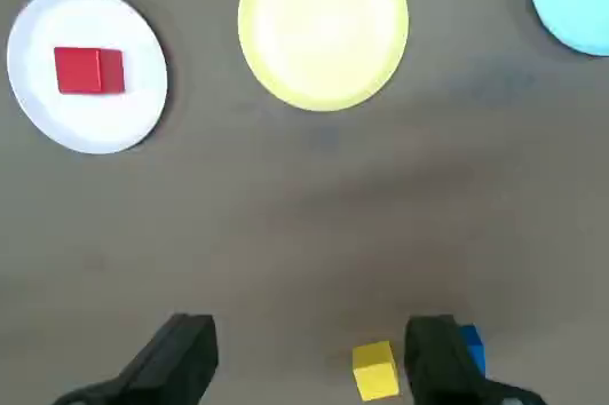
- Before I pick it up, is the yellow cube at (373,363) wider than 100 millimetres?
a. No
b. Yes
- a.
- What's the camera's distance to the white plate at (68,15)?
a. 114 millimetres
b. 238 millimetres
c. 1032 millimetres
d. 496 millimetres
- d.
